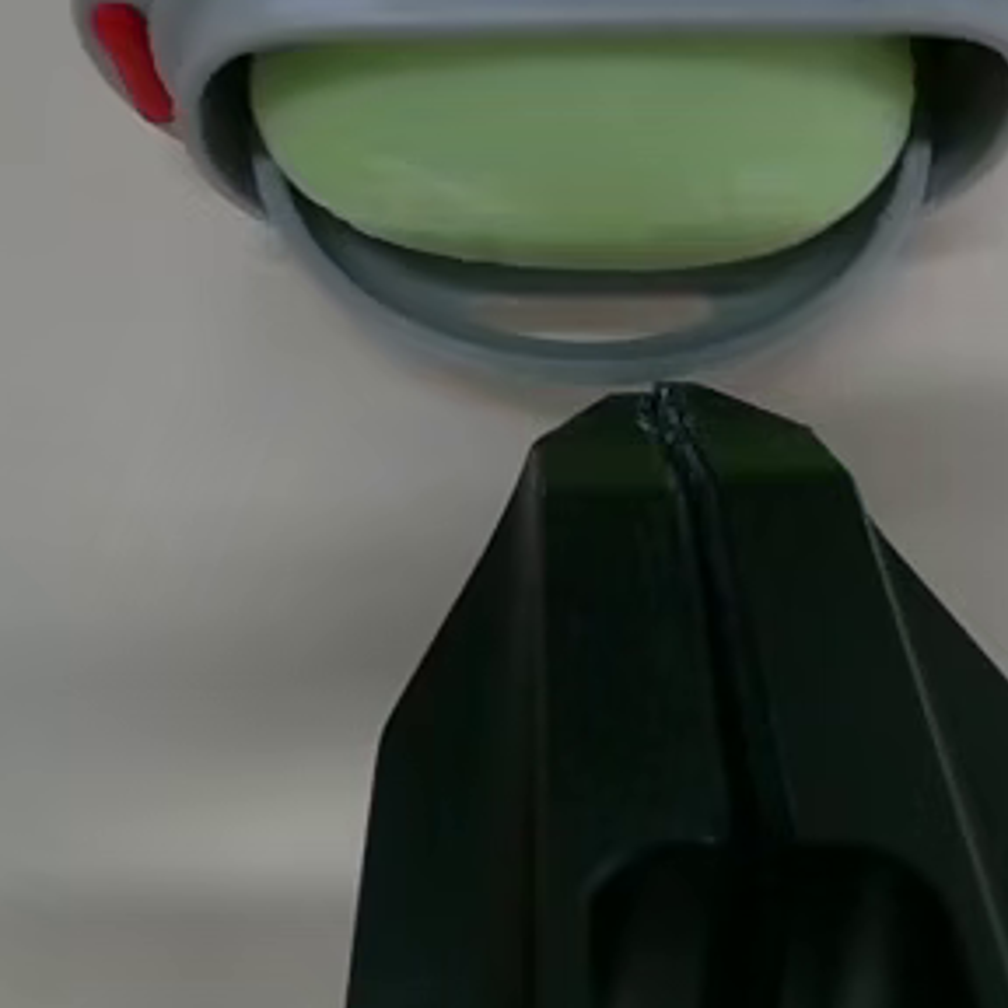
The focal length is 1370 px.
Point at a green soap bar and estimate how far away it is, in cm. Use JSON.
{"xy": [645, 148], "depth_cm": 9.5}
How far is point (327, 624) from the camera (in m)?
0.108
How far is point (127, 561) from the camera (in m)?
0.110
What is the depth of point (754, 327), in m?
0.109
